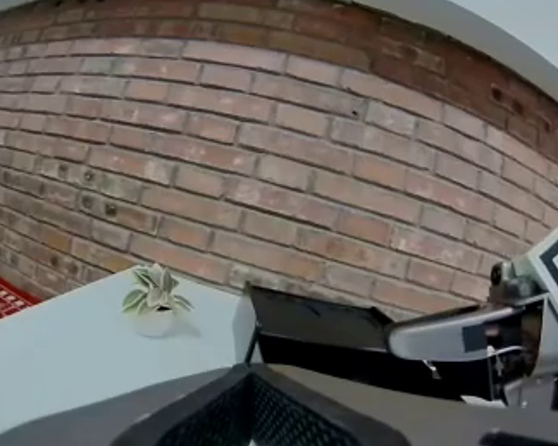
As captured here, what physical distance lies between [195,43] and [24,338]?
0.640 meters

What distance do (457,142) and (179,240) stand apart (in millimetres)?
651

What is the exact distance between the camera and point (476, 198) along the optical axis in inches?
20.76

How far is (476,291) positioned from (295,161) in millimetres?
519

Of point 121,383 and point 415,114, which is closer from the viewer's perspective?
point 121,383

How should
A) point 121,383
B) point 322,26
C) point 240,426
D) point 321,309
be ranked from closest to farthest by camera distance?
point 240,426
point 121,383
point 321,309
point 322,26

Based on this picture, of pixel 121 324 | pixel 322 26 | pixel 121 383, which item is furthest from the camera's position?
pixel 322 26

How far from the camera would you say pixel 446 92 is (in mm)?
516

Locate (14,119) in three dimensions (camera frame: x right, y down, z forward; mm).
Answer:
(-780, -324, 518)

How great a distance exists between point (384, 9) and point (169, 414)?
0.702 m

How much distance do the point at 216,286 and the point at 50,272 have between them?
18.80 inches

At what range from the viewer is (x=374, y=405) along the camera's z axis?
70 millimetres

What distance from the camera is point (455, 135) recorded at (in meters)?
0.521

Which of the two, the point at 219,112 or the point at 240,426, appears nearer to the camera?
the point at 240,426

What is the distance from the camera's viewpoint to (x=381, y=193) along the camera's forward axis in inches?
20.78

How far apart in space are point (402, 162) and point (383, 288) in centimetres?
26.8

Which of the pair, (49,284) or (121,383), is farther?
(49,284)

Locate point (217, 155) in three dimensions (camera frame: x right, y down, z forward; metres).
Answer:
(-0.126, -0.142, 0.524)

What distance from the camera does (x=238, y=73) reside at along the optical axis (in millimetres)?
516

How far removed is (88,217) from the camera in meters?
0.530

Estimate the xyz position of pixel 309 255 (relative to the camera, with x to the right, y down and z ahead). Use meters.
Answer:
(0.063, 0.067, 0.534)

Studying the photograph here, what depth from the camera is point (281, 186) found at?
529 millimetres

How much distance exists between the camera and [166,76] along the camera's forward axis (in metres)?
0.516
